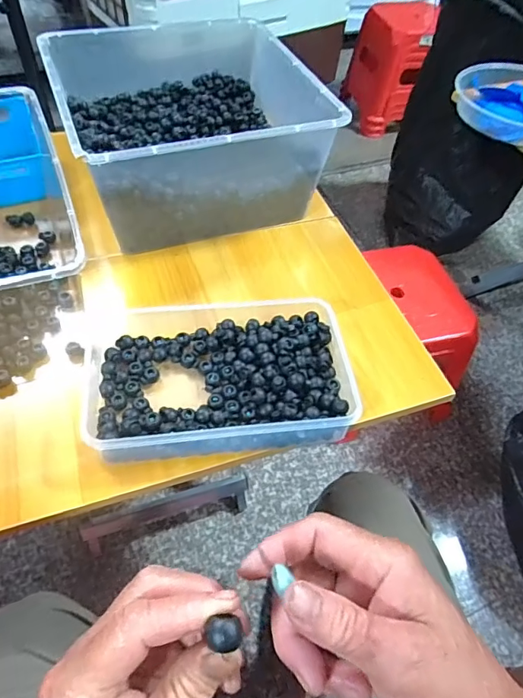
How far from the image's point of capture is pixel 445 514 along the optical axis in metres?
0.922

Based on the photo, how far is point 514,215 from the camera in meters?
1.573

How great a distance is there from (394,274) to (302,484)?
0.456 metres

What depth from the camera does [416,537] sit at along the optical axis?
466 millimetres

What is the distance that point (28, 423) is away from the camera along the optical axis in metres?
0.436

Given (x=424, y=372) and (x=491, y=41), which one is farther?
(x=491, y=41)

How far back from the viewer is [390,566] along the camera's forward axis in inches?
8.56

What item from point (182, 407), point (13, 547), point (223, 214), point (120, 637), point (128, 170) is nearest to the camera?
point (120, 637)

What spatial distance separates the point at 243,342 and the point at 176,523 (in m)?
0.539

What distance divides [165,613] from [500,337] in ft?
3.924

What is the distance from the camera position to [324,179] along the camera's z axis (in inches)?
64.87

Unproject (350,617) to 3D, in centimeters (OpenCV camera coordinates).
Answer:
(3.7, 11.2, 19.9)

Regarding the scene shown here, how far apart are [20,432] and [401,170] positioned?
4.086ft

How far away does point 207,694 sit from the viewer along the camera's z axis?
0.195m

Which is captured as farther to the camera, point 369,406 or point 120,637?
point 369,406

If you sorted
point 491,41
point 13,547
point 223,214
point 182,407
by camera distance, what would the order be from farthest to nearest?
point 491,41
point 13,547
point 223,214
point 182,407

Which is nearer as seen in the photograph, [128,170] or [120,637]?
[120,637]

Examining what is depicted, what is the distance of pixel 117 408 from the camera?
0.438m

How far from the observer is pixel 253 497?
3.000 feet

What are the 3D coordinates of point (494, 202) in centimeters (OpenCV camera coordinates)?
(61.1, -38.4, 125.4)

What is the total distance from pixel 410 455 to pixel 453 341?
26.1 cm

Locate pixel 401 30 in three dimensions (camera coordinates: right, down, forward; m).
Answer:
(0.441, -1.002, 1.501)
